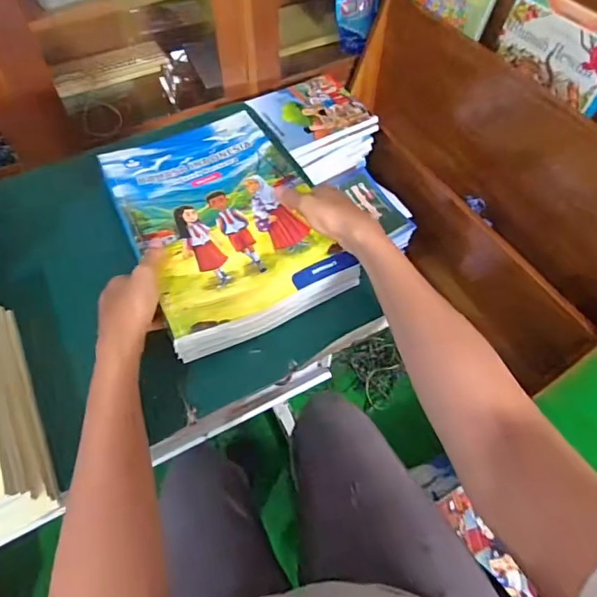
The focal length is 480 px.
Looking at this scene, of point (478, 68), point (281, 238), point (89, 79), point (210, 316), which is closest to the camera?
point (210, 316)

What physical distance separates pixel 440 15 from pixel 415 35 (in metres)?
0.081

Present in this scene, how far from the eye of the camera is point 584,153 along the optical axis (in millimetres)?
824

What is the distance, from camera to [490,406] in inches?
15.04

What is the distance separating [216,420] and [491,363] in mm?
350

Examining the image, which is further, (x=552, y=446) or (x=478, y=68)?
(x=478, y=68)

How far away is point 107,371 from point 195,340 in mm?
84

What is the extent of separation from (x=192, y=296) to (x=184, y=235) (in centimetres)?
8.3

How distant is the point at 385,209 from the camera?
1077 millimetres

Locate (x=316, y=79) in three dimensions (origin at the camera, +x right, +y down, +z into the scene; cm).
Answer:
(4.3, -53.9, 109.4)

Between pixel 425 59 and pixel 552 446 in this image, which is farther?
pixel 425 59

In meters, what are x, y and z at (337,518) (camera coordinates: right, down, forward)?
(0.045, 0.259, 0.631)

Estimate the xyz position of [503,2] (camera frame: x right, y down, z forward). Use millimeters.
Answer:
(409, -595, 882)

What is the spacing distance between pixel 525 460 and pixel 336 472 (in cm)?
34.5

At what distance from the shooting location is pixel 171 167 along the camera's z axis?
57.6 centimetres

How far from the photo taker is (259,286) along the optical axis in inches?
18.97

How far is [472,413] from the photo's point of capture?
1.270 feet

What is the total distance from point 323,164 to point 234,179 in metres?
0.664

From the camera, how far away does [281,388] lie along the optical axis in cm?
64.8

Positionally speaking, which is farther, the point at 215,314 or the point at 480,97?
the point at 480,97

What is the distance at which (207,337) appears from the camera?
453 mm

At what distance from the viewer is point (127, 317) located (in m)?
0.417

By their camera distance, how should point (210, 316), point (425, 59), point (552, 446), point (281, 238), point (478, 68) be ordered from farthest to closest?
point (425, 59) → point (478, 68) → point (281, 238) → point (210, 316) → point (552, 446)
